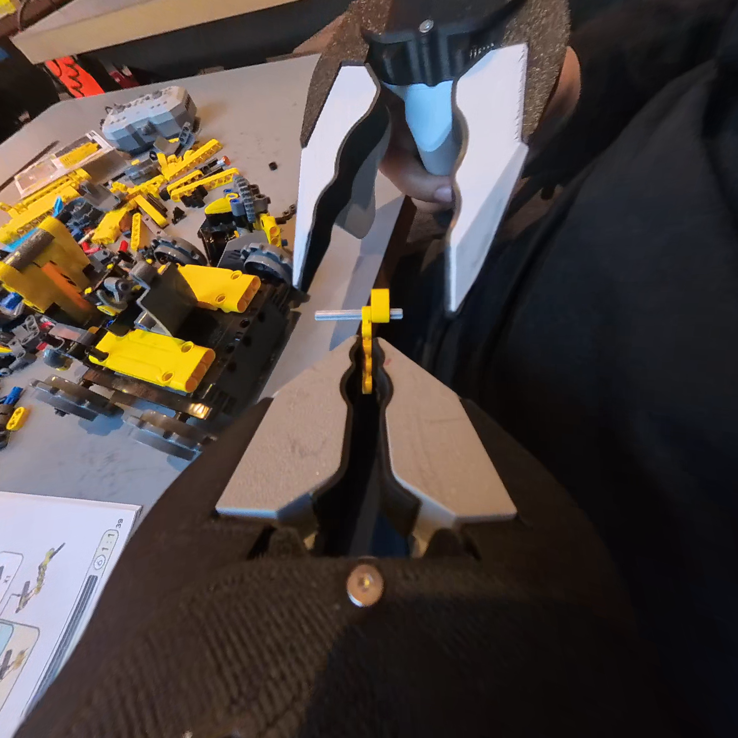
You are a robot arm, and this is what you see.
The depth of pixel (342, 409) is 4in.
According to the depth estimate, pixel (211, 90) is 17in from the camera.
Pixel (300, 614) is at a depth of 2in.
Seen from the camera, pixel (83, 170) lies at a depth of 14in.
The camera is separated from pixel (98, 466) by 7in.
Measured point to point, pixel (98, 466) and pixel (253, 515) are 7in apart.
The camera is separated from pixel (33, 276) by 6in.
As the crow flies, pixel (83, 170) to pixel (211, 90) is 8in.
